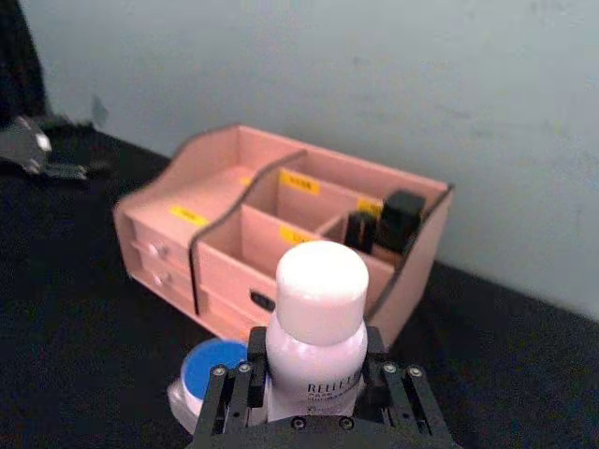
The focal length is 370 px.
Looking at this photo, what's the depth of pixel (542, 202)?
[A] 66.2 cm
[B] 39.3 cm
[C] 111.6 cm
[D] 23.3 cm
[B] 39.3 cm
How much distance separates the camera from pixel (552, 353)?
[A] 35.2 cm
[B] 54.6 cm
[A] 35.2 cm
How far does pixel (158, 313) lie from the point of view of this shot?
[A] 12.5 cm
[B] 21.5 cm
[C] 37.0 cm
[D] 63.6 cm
[C] 37.0 cm
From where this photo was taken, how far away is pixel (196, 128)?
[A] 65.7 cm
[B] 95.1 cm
[A] 65.7 cm
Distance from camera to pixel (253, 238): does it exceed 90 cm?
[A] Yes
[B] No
[B] No
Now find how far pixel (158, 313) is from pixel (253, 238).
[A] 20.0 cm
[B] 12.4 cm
[B] 12.4 cm
